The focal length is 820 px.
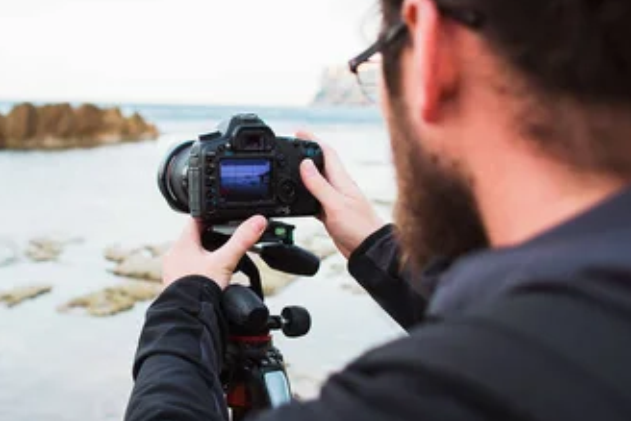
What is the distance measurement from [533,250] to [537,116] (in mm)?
171

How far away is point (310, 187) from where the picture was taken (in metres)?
1.88

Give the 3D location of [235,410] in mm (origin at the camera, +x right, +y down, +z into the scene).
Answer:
(-200, 498, 2036)

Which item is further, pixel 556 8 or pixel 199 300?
pixel 199 300

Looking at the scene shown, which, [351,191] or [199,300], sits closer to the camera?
[199,300]

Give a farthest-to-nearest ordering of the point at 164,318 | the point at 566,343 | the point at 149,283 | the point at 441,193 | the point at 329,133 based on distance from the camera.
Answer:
the point at 329,133 → the point at 149,283 → the point at 164,318 → the point at 441,193 → the point at 566,343

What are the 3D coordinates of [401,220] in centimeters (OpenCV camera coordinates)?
(11, 1, 112)

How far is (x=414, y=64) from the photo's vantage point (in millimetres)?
974

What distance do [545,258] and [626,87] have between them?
210mm

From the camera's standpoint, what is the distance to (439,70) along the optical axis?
3.05 feet

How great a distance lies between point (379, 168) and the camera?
60.8 ft

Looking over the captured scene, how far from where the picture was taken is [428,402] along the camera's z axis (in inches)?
27.7

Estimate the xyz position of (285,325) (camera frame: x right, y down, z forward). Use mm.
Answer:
(-74, 280, 2000)

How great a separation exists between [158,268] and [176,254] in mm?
6541

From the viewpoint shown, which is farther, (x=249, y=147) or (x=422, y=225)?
(x=249, y=147)

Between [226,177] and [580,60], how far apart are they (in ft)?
3.60

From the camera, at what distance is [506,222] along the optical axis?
3.02 ft

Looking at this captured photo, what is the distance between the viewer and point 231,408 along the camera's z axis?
205 centimetres

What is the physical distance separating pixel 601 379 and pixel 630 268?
9 centimetres

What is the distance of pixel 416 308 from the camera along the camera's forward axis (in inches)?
66.8

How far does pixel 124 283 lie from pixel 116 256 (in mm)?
1340

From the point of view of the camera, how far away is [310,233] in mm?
10109

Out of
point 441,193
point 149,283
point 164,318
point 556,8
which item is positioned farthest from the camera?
point 149,283
